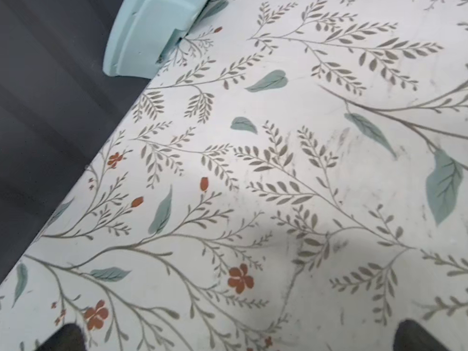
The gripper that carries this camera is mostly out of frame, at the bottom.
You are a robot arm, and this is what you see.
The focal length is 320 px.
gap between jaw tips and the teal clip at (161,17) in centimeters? 24
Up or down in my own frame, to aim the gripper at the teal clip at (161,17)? up
